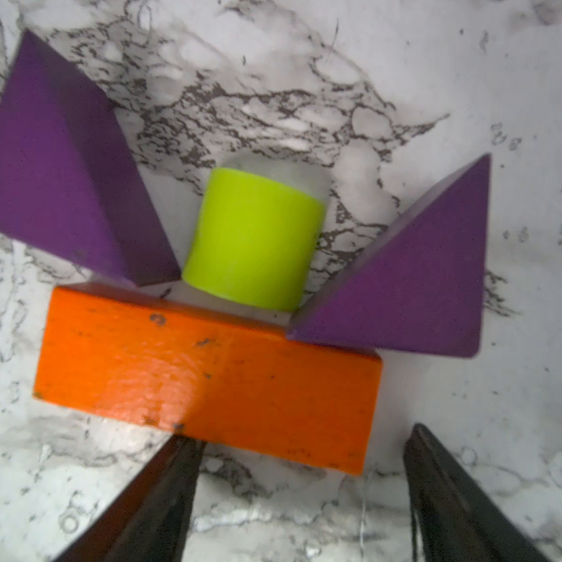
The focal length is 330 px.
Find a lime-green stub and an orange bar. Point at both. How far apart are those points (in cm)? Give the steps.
Lime-green stub: pixel (253, 237), depth: about 8.2 cm
Orange bar: pixel (202, 378), depth: about 8.3 cm
Offset across the image: about 3.6 cm
Depth offset = 8.3 - 8.2 = 0.1 cm
Total distance = sqrt(offset across the image^2 + depth offset^2) = sqrt(3.6^2 + 0.1^2) = 3.6 cm
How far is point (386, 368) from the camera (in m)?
0.098
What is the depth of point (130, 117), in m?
0.100
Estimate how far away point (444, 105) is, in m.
0.098
